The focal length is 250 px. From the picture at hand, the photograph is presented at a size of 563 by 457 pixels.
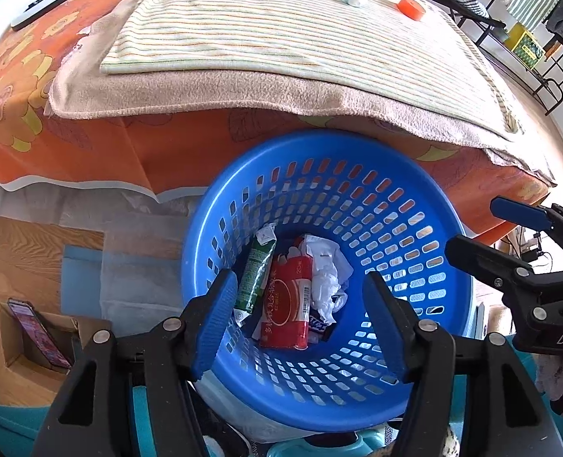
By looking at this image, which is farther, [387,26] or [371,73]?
[387,26]

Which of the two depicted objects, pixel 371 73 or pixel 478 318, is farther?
pixel 478 318

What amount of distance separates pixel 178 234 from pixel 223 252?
0.20 meters

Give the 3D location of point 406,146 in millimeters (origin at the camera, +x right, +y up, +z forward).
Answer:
(121, 78, 217)

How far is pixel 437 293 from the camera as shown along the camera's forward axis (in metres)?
0.22

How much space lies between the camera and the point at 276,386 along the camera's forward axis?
0.18 meters

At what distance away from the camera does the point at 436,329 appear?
0.222ft

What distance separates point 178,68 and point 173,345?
0.522 ft

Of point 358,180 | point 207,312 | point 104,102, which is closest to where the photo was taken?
point 207,312

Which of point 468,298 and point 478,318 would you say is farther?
point 478,318

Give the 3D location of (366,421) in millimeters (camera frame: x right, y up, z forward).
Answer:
(56, -137, 133)

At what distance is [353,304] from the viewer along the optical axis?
1.242 ft

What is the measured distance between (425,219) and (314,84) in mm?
180

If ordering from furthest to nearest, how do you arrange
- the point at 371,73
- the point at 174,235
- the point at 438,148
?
the point at 174,235
the point at 438,148
the point at 371,73

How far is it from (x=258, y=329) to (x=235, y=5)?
40.9 cm

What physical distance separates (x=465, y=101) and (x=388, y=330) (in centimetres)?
26.1

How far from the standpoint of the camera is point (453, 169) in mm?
232

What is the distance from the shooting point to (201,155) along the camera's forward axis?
0.741ft

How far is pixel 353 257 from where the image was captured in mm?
387

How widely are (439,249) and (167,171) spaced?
0.970 ft

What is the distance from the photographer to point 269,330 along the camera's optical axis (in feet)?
1.14

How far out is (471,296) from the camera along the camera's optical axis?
180 mm

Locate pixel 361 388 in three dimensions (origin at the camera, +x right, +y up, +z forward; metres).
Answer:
(0.070, -0.150, 0.194)
